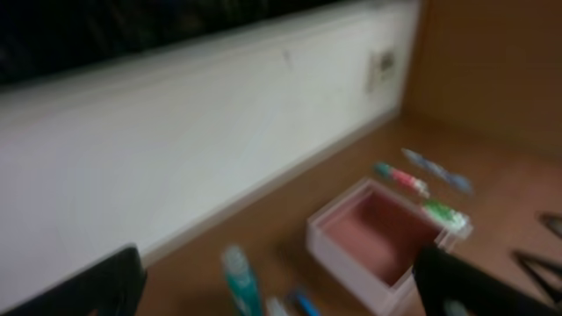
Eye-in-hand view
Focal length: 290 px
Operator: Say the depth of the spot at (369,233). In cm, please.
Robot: Estimated at 66.0 centimetres.
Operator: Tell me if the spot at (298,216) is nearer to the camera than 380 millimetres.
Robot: No
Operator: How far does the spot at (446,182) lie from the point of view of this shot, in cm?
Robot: It's about 77.3 centimetres away.
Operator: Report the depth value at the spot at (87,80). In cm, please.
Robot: Looks like 41.2 centimetres.
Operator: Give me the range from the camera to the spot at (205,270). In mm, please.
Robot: About 616 millimetres from the camera.
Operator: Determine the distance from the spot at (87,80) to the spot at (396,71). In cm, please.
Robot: About 89.7 centimetres, straight-line.
